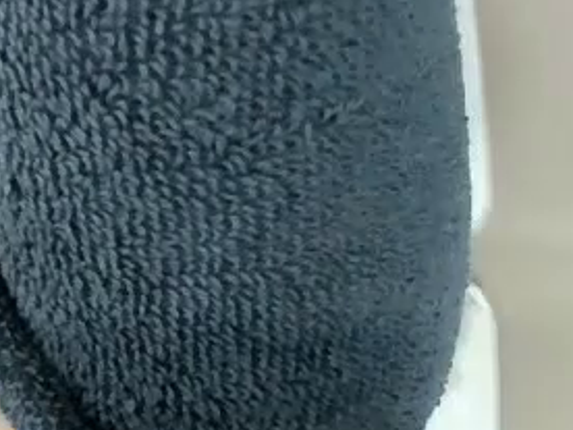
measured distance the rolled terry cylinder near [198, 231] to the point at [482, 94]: 29.6 centimetres
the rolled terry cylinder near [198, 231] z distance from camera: 7.9 centimetres
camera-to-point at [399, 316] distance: 9.2 centimetres
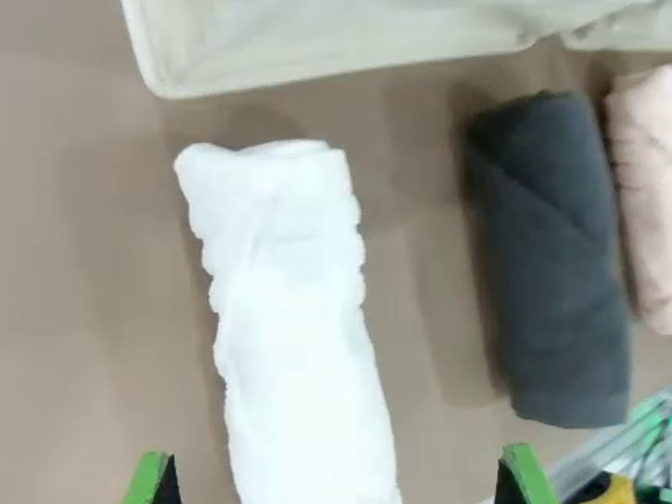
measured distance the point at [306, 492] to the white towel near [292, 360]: 6.5 centimetres
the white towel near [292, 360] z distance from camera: 24.9 centimetres
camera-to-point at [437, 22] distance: 28.0 centimetres
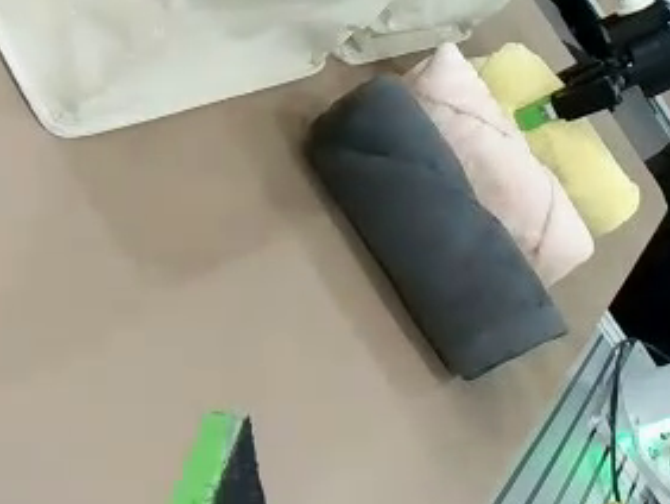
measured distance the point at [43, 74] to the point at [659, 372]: 87.7 centimetres
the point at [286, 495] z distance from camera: 44.0 centimetres
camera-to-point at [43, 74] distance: 44.1 centimetres
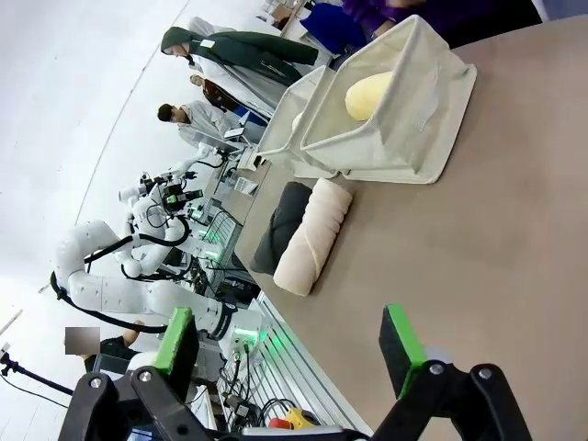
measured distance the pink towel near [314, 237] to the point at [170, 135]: 453.7 centimetres
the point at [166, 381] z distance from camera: 9.0 centimetres
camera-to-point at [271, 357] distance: 94.1 centimetres
